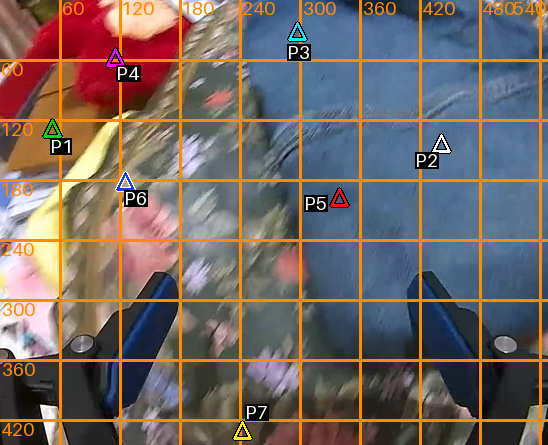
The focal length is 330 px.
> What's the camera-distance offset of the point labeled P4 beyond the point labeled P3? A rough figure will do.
Approx. 15cm.
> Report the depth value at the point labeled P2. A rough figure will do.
Approx. 13cm.
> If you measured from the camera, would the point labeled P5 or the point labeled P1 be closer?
The point labeled P5.
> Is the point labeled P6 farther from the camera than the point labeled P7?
Yes.
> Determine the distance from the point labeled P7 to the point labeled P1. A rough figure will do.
Approx. 49cm.
